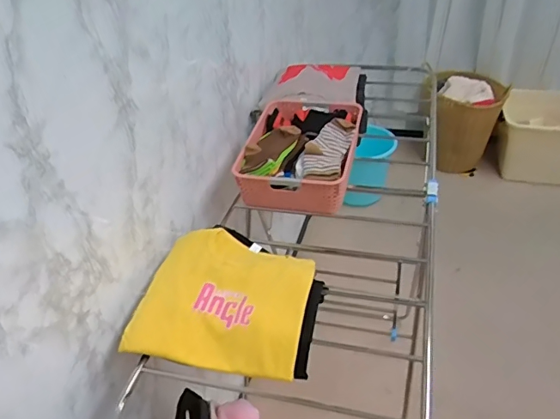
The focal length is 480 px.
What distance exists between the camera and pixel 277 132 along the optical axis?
119.2cm

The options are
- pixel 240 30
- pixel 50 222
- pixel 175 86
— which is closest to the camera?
pixel 50 222

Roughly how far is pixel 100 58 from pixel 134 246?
13.19 inches

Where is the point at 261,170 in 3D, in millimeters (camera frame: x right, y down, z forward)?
(-40, -85, 1045)

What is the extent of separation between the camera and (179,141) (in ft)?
3.31

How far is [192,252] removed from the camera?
35.93 inches

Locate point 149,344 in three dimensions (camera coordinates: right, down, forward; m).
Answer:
(-0.211, 0.217, 0.774)

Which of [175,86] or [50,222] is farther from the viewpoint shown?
[175,86]

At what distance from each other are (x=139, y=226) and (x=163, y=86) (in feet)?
0.89

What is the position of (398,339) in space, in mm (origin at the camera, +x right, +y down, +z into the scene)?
(304, 333, 1233)

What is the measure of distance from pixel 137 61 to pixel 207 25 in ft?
0.97

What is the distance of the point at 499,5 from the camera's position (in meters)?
2.49

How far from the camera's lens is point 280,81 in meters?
1.57

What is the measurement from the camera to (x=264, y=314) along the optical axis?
2.660 feet

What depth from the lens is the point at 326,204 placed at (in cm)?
105.2

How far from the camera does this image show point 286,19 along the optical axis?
1.69 m

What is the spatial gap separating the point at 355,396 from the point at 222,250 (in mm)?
921

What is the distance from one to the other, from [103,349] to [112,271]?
13.5cm

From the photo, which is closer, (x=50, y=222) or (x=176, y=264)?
(x=50, y=222)

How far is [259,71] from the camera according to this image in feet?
4.74

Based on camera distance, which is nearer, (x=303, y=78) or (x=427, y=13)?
(x=303, y=78)

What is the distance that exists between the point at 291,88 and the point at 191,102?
52.1 centimetres

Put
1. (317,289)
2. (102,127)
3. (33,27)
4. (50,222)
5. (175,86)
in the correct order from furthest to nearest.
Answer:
(175,86) → (317,289) → (102,127) → (50,222) → (33,27)
